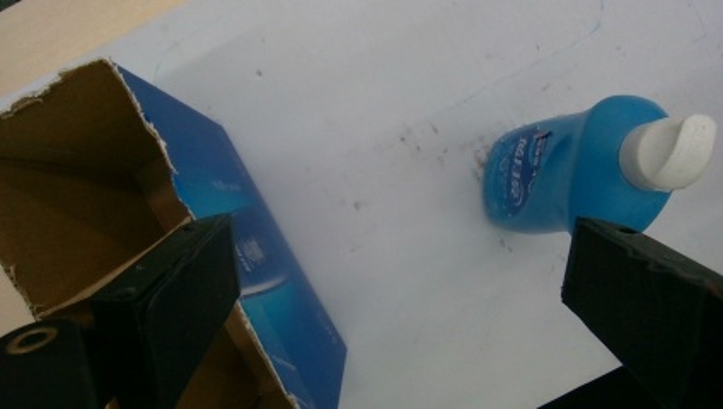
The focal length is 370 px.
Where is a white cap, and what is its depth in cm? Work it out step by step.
Position in the image: (665, 149)
Edges: (664, 120), (673, 189)
Size in the image = √((673 - 664)² + (189 - 120)²) = 70 px
Physical size ≈ 3.1 cm
Depth = focal length · physical size / size in the image = 370 · 3.1 / 70 = 16.4 cm
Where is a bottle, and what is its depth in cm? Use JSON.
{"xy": [595, 164], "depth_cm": 18.7}
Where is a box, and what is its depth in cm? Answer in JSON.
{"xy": [121, 166], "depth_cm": 31.3}
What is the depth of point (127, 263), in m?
0.27
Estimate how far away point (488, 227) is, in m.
0.35
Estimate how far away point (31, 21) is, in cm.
36.0
